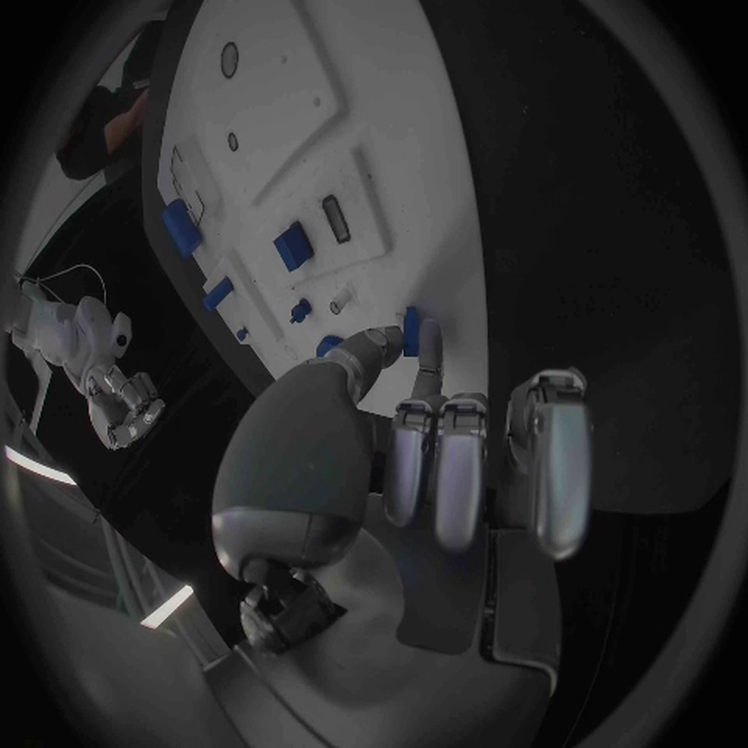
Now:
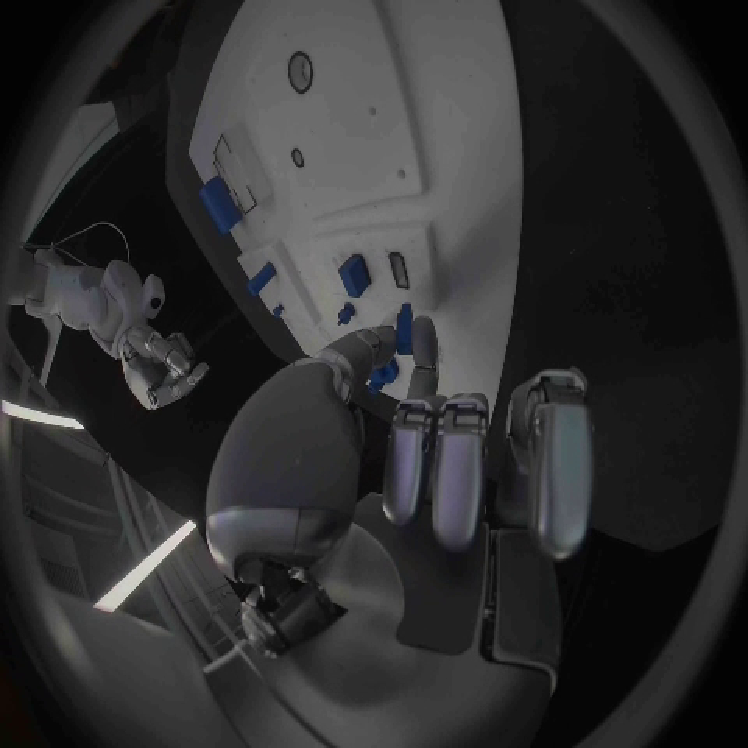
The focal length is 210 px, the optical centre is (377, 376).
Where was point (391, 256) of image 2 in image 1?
[325, 204]
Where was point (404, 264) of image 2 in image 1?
[339, 207]
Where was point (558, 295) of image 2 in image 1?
[529, 176]
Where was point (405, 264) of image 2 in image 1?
[340, 206]
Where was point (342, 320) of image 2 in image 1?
[295, 317]
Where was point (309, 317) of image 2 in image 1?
[269, 331]
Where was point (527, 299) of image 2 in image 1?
[493, 198]
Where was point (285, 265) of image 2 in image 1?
[241, 276]
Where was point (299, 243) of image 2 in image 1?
[249, 244]
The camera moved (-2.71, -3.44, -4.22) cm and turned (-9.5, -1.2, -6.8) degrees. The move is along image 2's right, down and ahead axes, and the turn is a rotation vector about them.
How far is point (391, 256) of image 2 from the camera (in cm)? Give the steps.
Match in image 1: (325, 204)
Lens distortion: too large to triangulate
Estimated depth: about 13.1 cm
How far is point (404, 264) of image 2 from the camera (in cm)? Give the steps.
Match in image 1: (339, 207)
Lens distortion: too large to triangulate
Estimated depth: about 13.1 cm
